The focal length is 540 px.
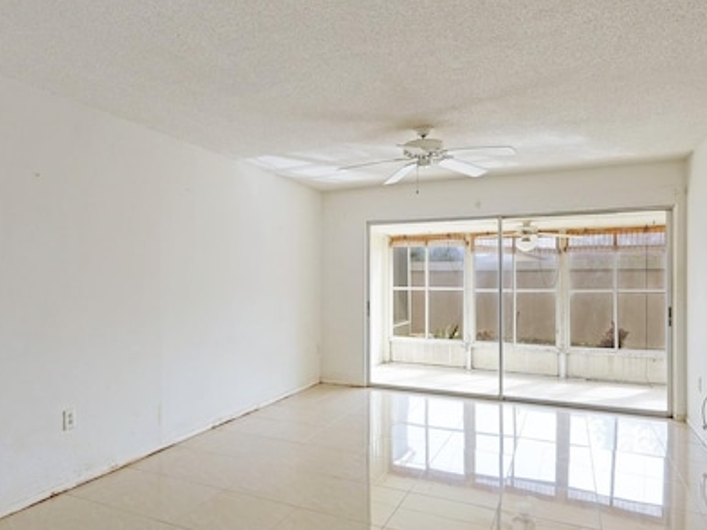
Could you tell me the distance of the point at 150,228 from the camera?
12.1ft

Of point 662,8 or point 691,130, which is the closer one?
point 662,8

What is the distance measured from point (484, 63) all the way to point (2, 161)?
249 centimetres

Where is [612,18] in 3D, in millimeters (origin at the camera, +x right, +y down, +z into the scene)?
(1020, -986, 2328)

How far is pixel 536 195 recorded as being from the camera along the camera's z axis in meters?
5.51

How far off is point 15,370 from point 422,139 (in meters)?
2.93

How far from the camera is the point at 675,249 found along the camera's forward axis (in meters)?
5.11

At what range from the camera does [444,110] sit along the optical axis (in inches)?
135

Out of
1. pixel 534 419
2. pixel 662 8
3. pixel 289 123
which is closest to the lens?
pixel 662 8

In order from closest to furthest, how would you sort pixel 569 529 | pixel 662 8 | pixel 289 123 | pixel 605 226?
pixel 662 8, pixel 569 529, pixel 289 123, pixel 605 226

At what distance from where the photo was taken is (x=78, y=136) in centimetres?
309

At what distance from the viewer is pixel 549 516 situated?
2937 millimetres

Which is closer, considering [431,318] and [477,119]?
[477,119]

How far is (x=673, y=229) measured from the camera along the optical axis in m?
5.15

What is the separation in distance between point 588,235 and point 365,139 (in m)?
4.22

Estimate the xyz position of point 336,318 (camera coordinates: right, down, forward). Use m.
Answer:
(-0.23, 0.62, 6.28)

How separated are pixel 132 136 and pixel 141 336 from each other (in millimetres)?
1371

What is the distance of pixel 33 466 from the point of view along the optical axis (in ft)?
9.12

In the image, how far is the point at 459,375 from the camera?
7.08 metres

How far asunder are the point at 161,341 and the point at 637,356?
18.9ft

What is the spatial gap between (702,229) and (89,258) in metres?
4.47

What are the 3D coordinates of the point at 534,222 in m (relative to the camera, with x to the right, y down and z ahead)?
(2.20, -0.52, 7.03)

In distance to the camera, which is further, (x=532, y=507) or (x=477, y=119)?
(x=477, y=119)
